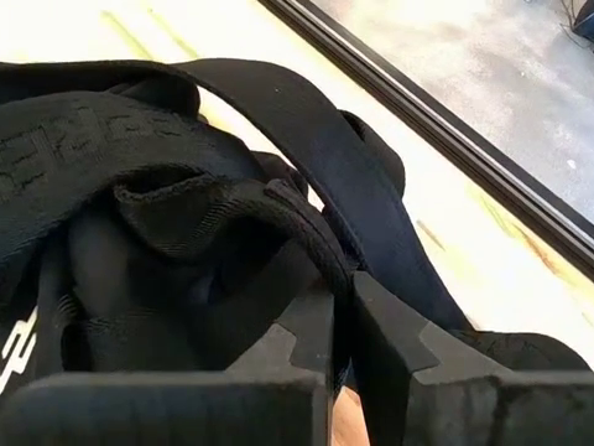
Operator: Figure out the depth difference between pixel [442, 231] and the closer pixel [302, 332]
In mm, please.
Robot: Just about 335 mm.
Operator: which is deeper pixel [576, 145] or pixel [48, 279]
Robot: It would be pixel [576, 145].
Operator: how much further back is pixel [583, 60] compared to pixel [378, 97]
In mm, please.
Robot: 1634 mm.
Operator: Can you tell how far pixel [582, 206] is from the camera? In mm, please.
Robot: The camera is 1502 mm from pixel [582, 206].
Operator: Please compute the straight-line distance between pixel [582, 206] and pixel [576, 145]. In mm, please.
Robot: Roughly 354 mm.
